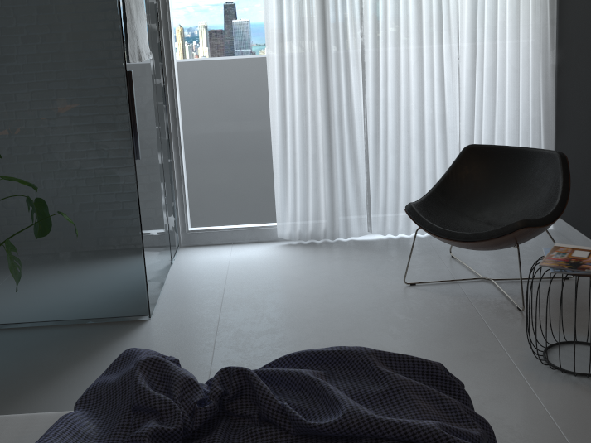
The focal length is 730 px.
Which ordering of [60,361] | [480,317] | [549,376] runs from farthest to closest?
[480,317] → [60,361] → [549,376]

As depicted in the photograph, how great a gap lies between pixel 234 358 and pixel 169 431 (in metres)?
1.66

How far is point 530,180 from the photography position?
4.10 metres

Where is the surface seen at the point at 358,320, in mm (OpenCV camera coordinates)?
(311, 483, 3668)

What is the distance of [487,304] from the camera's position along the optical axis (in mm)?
3770

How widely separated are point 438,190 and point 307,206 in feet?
3.17

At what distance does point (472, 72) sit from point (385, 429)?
3426 mm

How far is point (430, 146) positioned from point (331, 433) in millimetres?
3362

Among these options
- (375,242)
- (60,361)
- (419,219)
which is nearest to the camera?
(60,361)

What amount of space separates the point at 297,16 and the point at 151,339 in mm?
2194

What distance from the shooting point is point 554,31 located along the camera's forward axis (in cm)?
457

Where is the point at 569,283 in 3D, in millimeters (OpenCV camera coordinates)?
(1466, 330, 3980)

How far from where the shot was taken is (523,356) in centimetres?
321

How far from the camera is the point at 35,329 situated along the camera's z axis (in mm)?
3764

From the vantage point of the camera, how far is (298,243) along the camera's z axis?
491cm

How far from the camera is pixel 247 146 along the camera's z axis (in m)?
4.85

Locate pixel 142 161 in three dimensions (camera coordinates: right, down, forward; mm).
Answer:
(-792, -315, 3782)

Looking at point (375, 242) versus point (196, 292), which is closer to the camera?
point (196, 292)

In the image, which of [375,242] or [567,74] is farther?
[375,242]

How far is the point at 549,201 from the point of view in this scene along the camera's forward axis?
12.7 feet

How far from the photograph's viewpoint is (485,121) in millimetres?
4755

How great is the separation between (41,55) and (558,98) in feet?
10.3

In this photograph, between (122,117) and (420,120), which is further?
(420,120)
